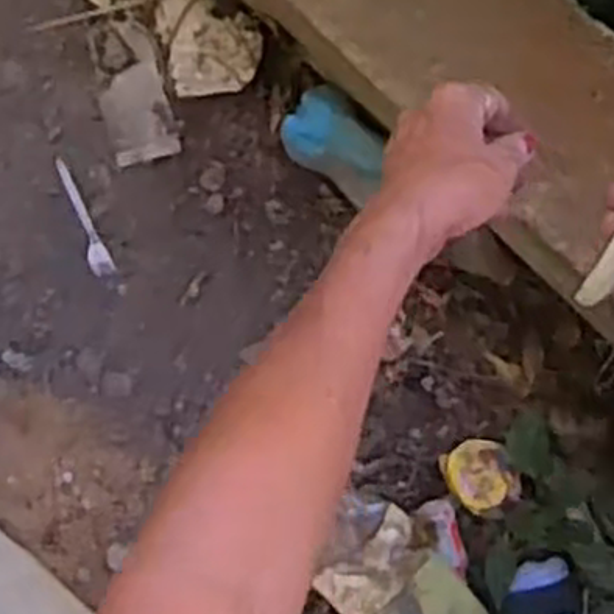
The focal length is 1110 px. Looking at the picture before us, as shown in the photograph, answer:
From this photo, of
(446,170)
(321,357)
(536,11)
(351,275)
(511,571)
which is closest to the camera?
(321,357)

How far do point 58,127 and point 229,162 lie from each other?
185mm

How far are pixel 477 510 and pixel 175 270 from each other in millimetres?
417

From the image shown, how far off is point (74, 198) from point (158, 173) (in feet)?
0.310

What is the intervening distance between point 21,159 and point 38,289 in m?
0.139

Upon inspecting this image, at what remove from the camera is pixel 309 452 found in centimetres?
37.4

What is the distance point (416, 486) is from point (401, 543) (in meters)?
0.072

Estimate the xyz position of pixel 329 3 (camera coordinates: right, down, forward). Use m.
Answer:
(0.020, -0.259, 0.972)

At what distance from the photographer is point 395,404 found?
3.986ft

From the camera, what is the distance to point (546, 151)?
935 mm

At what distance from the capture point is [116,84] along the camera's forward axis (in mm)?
1190

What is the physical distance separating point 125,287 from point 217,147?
183 mm

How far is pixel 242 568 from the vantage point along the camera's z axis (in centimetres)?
33.8

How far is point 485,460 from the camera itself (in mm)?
1186

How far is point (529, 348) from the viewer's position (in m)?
1.167

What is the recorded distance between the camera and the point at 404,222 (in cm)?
45.3

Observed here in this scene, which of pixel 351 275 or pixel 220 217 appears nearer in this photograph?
pixel 351 275

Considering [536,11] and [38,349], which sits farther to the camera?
[38,349]

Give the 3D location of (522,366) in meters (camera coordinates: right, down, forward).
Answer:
(0.228, 0.064, 1.172)

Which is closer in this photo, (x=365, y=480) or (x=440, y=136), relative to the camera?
(x=440, y=136)

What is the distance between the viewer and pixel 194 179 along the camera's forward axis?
1.206 metres

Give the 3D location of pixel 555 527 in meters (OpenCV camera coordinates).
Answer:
(0.264, 0.234, 1.167)

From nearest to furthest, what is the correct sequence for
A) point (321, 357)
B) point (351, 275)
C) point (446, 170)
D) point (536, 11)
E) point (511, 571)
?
1. point (321, 357)
2. point (351, 275)
3. point (446, 170)
4. point (536, 11)
5. point (511, 571)
